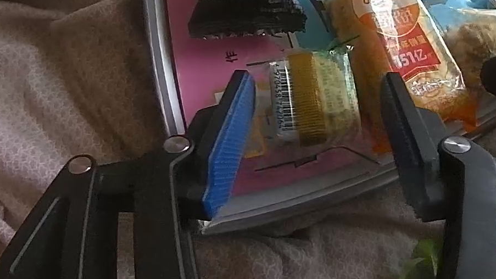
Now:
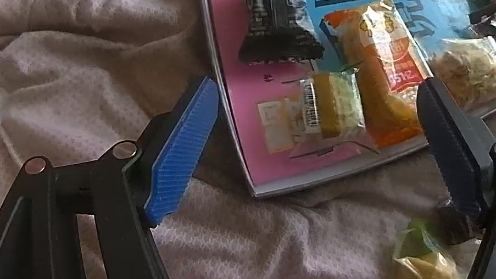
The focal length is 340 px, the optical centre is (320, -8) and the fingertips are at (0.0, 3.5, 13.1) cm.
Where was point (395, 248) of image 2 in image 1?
out of view
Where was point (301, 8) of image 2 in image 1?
out of view
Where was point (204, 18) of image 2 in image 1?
out of view
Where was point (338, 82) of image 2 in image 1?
[324, 66]
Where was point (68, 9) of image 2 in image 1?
out of view
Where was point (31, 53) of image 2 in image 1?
out of view
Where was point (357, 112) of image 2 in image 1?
[350, 108]
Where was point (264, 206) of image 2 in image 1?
[218, 241]
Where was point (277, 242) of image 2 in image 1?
out of view
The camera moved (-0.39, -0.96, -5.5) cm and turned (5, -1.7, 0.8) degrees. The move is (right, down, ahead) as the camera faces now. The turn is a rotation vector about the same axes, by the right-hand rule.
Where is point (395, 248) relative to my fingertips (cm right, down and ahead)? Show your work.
Match in image 1: out of view, so can't triangulate
Estimated depth ≈ 14.5 cm
Right of the camera ≈ 4.1 cm
Down from the camera ≈ 14.2 cm
From the fingertips = (right, down, depth) - fingertips = (4.1, 14.2, 14.5) - (0.0, 3.5, 13.1) = (4.1, 10.7, 1.4) cm
Would the fingertips close on that exact spot? no
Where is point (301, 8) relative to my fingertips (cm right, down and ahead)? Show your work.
Match in image 1: out of view, so can't triangulate
Estimated depth ≈ 20.9 cm
Right of the camera = (x - centre x) * depth / focal length = (301 - 320) * 20.9 / 340 = -1.2 cm
Down from the camera = (y - centre y) * depth / focal length = (8 - (-8)) * 20.9 / 340 = 1.0 cm
From the fingertips = (right, down, depth) - fingertips = (-1.2, 1.0, 20.9) - (0.0, 3.5, 13.1) = (-1.2, -2.5, 7.8) cm
Would the fingertips close on that exact spot? no
